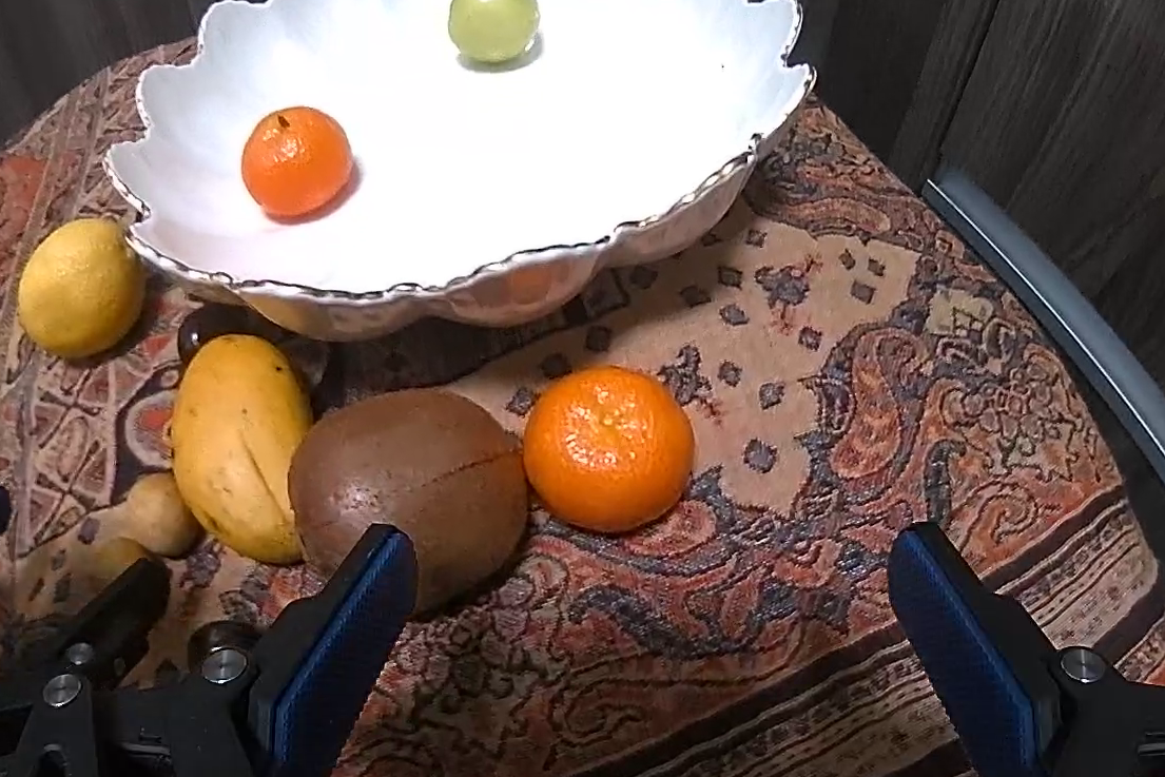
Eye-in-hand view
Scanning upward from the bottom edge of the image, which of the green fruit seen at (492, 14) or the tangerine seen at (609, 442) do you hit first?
The tangerine.

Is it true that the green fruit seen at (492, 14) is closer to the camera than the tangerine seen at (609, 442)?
No.

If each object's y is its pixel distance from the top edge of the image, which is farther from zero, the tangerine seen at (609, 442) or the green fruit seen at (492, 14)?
The tangerine.

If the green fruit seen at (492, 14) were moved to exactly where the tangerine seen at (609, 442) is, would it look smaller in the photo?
No.

